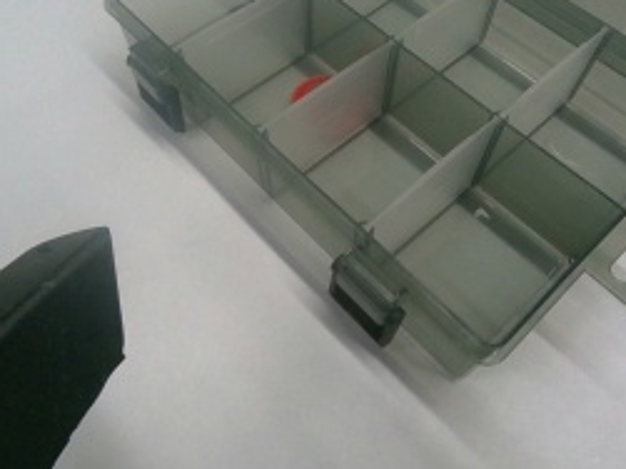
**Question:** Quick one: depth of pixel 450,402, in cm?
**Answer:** 17.3 cm.

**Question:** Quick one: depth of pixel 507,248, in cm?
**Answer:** 19.8 cm.

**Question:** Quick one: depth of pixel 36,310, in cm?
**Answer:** 6.9 cm.

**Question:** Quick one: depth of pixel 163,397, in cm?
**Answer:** 17.6 cm.

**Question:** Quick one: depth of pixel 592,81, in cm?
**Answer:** 21.7 cm.

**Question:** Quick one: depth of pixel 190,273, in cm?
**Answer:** 19.6 cm.

